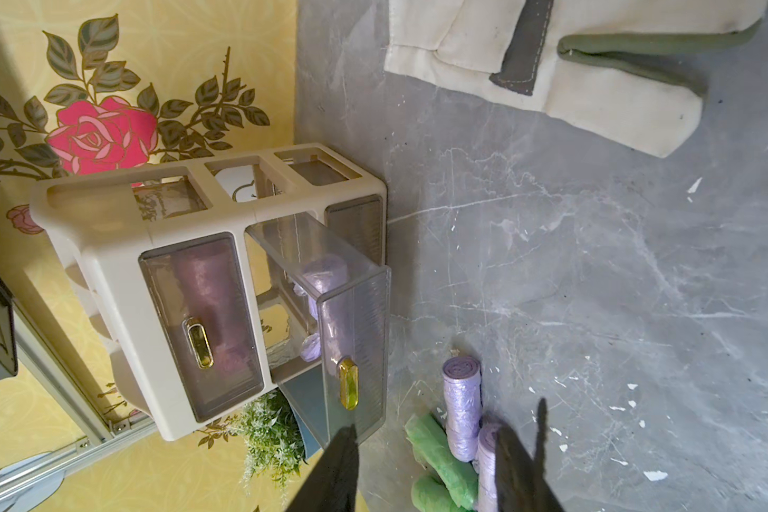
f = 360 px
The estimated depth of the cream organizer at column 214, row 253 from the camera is 0.304 meters.
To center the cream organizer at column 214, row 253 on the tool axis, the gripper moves 0.176 meters to the left and 0.055 meters down.
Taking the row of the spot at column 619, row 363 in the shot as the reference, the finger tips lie below it.
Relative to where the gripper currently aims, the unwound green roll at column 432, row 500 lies 0.017 meters to the right and 0.391 meters down.
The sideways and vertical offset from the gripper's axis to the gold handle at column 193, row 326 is 0.201 meters to the left and 0.114 meters down.
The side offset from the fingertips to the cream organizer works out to 0.176 meters to the left.
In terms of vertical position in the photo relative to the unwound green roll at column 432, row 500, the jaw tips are further up.
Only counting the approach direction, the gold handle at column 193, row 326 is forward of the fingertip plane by 0.187 meters.
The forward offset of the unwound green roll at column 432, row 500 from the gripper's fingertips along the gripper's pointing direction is 0.210 meters.
